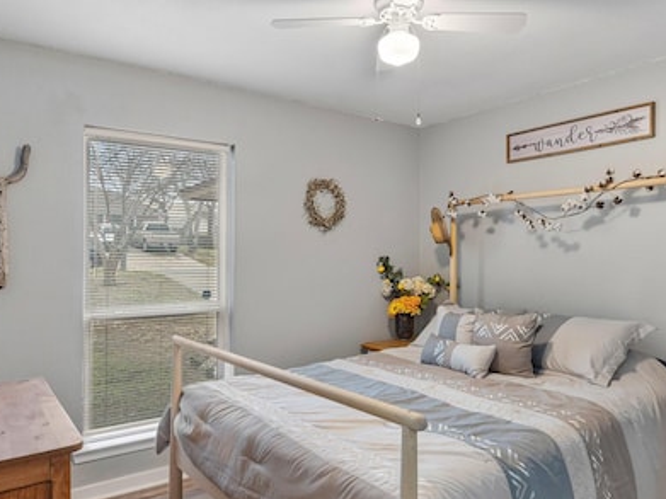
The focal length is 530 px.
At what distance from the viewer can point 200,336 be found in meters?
3.44

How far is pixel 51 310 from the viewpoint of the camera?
2878mm

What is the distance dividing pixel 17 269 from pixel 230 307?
120 cm

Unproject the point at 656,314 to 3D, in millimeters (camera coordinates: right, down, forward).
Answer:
(1823, 366, 2876)

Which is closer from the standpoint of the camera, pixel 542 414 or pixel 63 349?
pixel 542 414

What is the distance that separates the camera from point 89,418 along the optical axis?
3061 millimetres

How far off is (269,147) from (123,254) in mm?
1185

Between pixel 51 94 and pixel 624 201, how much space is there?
325 centimetres

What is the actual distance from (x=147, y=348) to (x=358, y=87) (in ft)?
6.90

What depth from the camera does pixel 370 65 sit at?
305 centimetres

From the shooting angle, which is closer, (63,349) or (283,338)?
(63,349)

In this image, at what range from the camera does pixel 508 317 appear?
2932 mm

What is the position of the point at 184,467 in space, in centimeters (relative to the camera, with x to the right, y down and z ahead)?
(-67, 100, 241)

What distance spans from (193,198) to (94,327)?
965mm

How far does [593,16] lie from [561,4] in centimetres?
23

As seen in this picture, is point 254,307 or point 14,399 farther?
point 254,307

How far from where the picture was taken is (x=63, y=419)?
1718 millimetres

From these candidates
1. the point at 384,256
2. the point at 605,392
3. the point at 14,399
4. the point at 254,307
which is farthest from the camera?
the point at 384,256

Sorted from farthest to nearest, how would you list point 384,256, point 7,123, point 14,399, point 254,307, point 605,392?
point 384,256, point 254,307, point 7,123, point 605,392, point 14,399

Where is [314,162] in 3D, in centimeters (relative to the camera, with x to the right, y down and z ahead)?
(-13, -62, 385)

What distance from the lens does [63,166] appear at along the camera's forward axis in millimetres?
2932

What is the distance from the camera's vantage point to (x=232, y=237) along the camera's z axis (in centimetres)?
348

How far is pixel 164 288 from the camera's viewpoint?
3295mm
